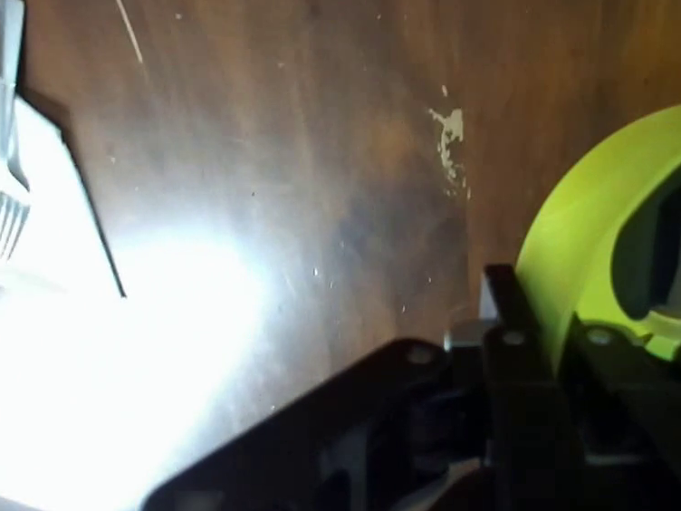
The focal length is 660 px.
the yellow bowl at pixel (587, 194) z-depth = 14 centimeters
camera-to-spot at (565, 365) distance = 13 centimeters
sensor-to-spot at (273, 263) distance = 43 centimeters
depth reading for the spot at (71, 43) = 39 centimeters
